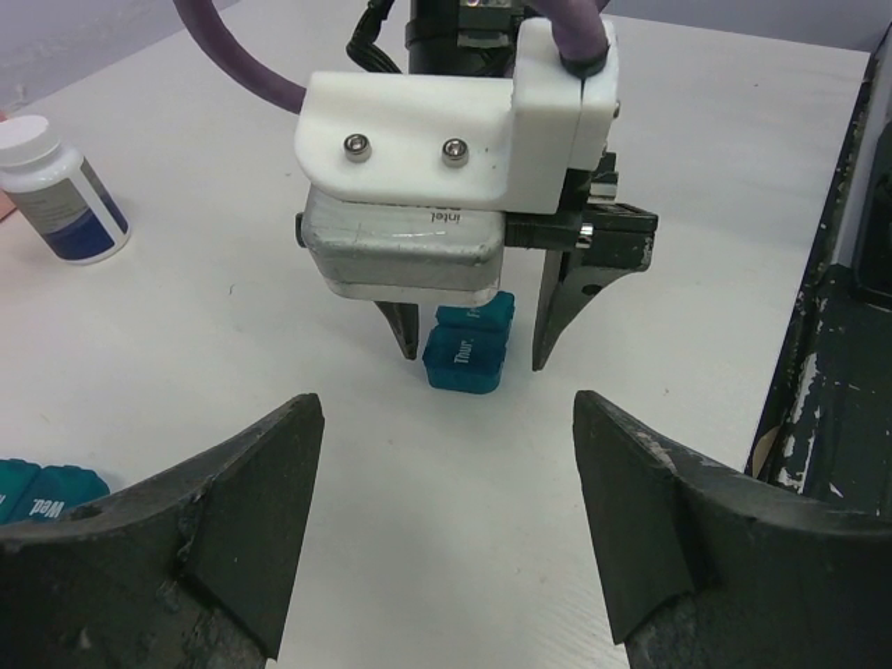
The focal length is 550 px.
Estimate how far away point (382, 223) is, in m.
0.111
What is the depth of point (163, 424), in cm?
28.4
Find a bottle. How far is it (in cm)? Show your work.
Position in the image: (48, 177)
Endpoints: (25, 215), (87, 163)
Apparent span = sqrt((87 - 25)**2 + (215 - 163)**2) = 81 px
Actual span ~ 5.0 cm
Distance = focal length * actual span / apparent span = 550 * 5.0 / 81 = 34.0 cm
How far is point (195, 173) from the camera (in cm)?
43.9
